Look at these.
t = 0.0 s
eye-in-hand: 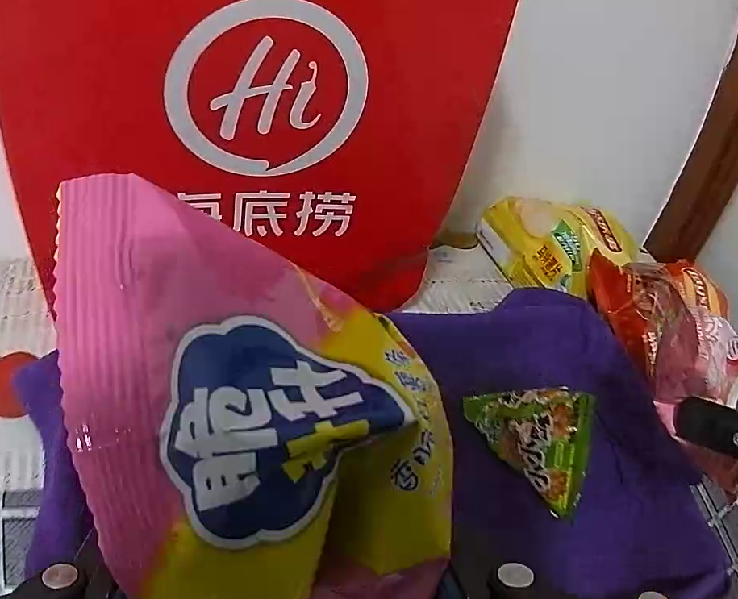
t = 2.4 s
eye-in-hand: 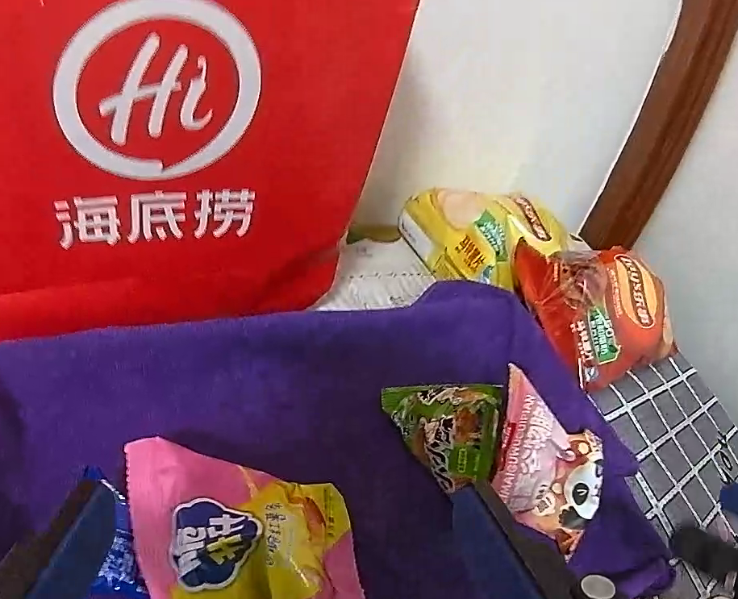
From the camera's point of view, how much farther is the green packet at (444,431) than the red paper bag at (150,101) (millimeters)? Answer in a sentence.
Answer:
That's about 60mm.
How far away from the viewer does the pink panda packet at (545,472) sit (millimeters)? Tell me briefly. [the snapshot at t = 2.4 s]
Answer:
Depth: 226mm.
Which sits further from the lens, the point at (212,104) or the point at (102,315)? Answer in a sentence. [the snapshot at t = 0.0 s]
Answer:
I'd go with the point at (212,104).
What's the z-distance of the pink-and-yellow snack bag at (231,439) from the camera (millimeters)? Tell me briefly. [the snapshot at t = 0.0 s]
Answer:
Close to 63mm.
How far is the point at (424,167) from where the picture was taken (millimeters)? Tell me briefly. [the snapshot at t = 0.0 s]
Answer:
Maybe 246mm.
